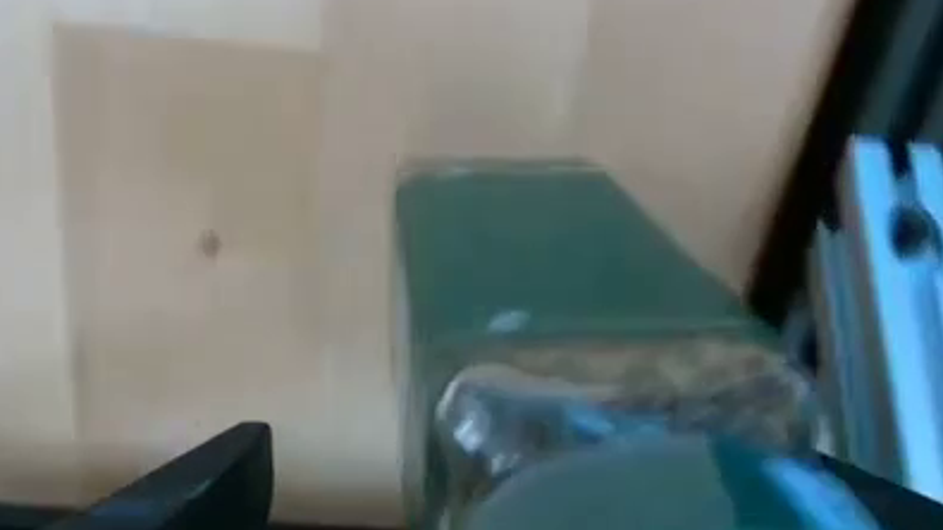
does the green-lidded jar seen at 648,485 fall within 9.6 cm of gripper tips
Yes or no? yes
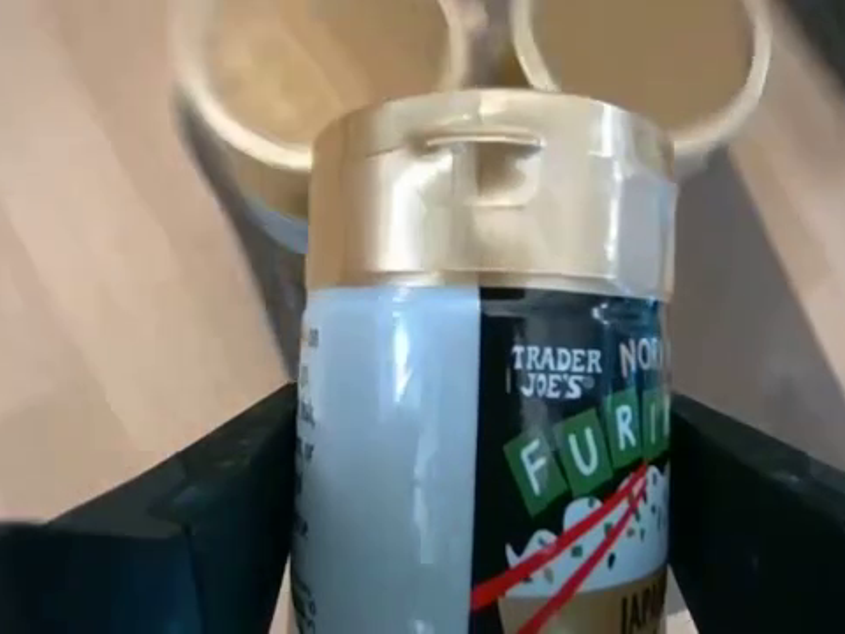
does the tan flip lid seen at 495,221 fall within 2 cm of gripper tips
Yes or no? no
